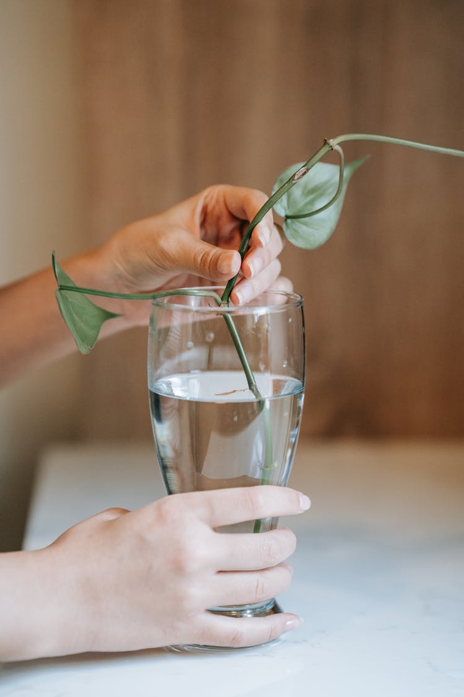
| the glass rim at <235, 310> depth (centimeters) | 61 |
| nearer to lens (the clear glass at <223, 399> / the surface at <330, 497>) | clear glass at <223, 399> |
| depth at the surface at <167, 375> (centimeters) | 63 |
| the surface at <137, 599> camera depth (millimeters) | 582 |
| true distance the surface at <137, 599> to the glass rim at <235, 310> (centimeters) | 15 |
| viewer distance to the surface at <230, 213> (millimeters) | 773 |
